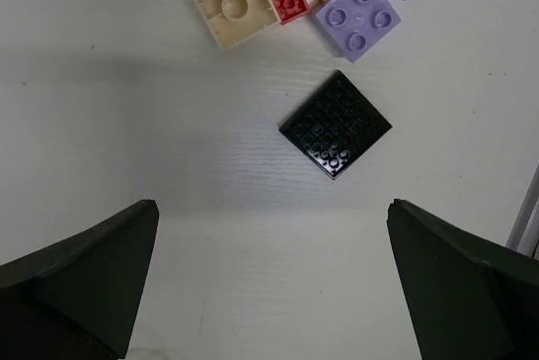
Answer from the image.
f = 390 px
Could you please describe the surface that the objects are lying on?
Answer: a white surface with faint grain
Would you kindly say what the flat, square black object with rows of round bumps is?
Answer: a toy building plate
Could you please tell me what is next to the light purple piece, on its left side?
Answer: a small red piece
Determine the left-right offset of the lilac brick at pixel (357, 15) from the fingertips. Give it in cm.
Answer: right: 4.2
